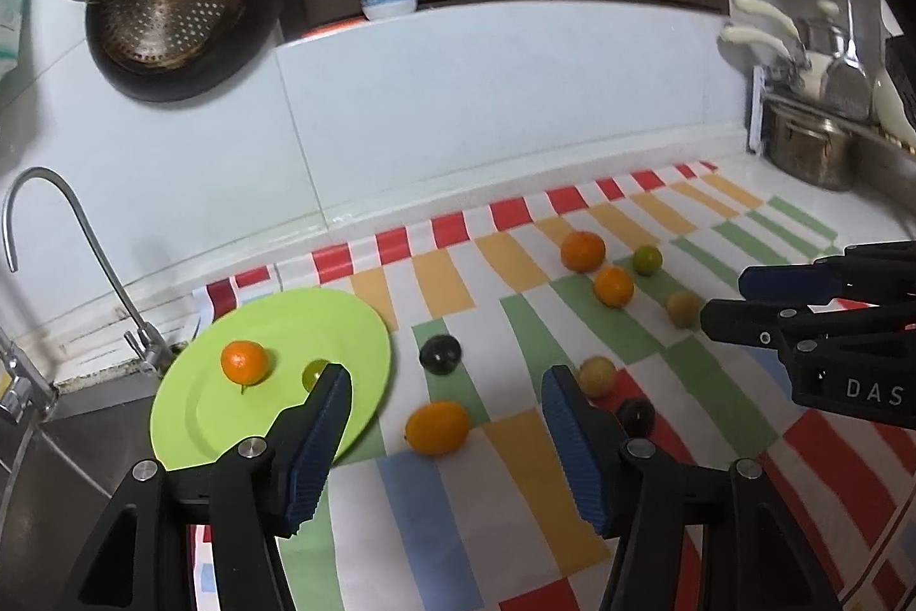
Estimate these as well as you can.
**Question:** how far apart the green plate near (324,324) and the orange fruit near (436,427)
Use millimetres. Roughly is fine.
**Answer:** 161 millimeters

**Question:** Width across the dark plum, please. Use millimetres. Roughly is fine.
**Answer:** 30 millimeters wide.

